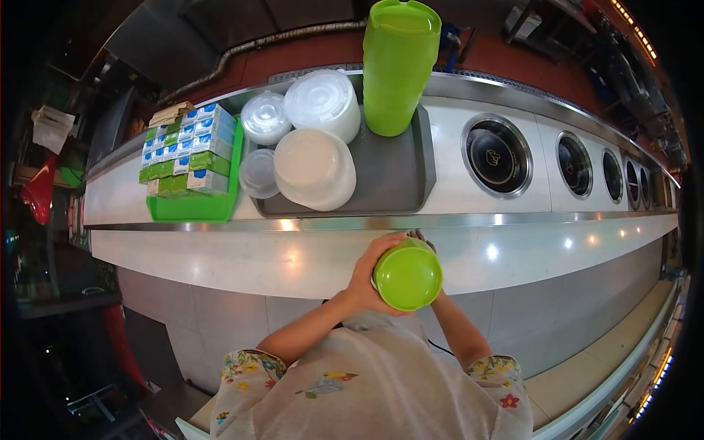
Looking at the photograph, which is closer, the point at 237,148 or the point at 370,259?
the point at 370,259

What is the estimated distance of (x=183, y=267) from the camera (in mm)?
689

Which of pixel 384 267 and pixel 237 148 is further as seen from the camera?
pixel 237 148

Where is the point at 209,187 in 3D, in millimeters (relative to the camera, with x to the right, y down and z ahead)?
(-325, -73, 432)

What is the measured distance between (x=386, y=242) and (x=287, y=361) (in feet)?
0.941

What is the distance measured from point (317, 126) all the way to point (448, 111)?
0.340 meters

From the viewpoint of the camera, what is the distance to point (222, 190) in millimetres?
484

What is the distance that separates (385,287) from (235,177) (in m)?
0.426

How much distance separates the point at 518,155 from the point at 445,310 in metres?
0.482

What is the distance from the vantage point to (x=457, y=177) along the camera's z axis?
48.4 cm

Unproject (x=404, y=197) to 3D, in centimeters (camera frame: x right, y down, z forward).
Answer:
(11.0, -4.7, 48.1)

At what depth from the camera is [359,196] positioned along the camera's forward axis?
0.501m

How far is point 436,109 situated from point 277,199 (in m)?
0.449

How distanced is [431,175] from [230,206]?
47.7cm

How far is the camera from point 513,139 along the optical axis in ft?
1.612

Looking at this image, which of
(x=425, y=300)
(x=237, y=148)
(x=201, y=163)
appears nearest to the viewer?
(x=425, y=300)

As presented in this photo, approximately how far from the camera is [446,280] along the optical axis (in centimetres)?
57.8

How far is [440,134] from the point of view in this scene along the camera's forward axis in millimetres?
488

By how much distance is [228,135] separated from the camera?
19.07 inches

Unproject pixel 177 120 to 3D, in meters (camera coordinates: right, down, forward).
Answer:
(-0.479, -0.269, 0.430)

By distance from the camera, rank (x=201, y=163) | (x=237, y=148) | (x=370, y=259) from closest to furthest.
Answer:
(x=370, y=259), (x=201, y=163), (x=237, y=148)

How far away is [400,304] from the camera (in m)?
0.294

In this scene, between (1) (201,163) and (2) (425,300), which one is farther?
(1) (201,163)
